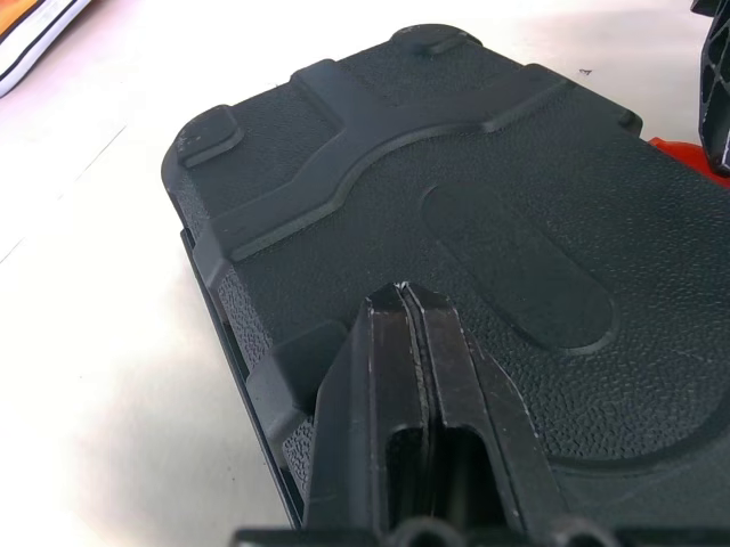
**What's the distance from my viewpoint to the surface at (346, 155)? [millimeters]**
Its depth is about 136mm.

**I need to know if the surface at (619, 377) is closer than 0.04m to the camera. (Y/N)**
N

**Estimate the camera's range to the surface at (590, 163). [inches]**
About 5.0in from the camera.

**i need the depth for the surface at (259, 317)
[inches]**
It's roughly 4.3in from the lens.

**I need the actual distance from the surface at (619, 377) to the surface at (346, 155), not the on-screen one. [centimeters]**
~9.3cm

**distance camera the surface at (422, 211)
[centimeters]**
The depth is 12.2cm.

